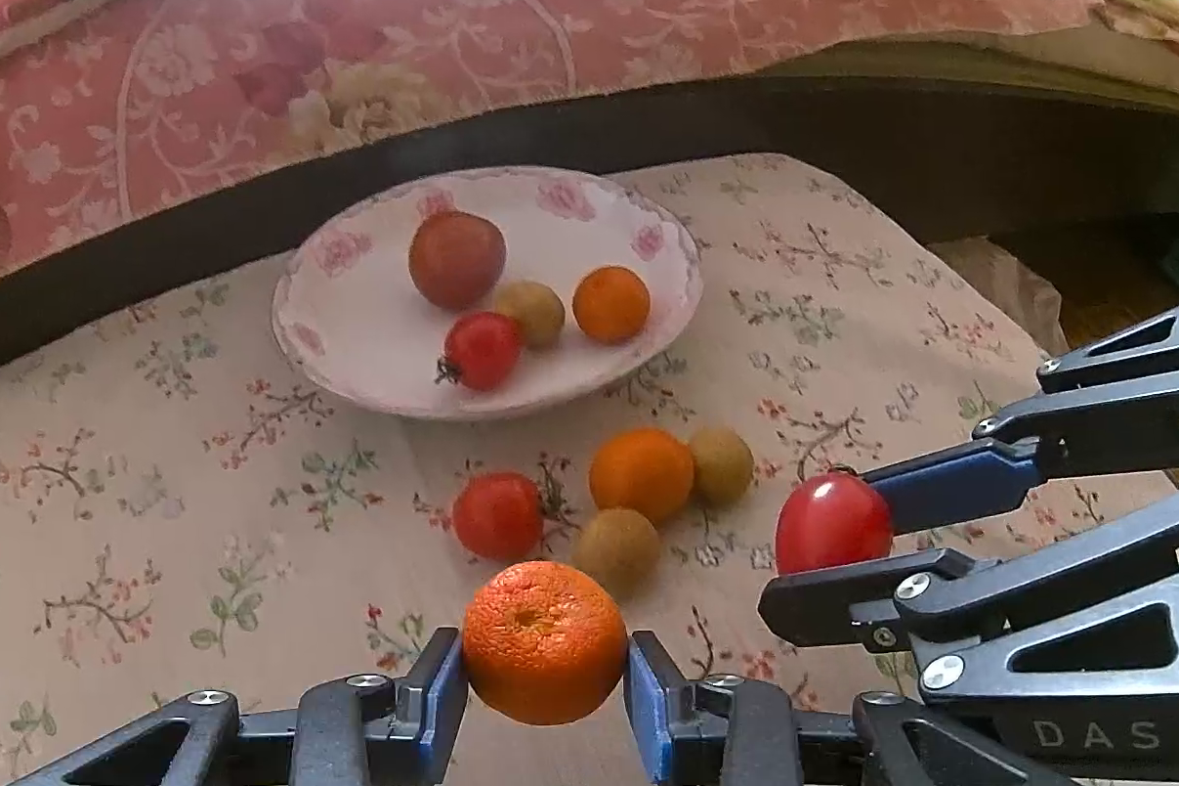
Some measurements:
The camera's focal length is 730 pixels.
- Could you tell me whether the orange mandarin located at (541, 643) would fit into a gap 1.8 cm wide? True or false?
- False
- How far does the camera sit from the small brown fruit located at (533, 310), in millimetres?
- Approx. 288 mm
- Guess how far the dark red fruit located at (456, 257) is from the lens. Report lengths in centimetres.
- Approx. 29.9 cm
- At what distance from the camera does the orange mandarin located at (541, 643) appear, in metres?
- Approx. 0.139 m
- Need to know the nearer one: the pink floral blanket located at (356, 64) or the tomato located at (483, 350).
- The tomato
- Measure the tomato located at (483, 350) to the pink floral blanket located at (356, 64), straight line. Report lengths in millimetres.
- Approx. 186 mm
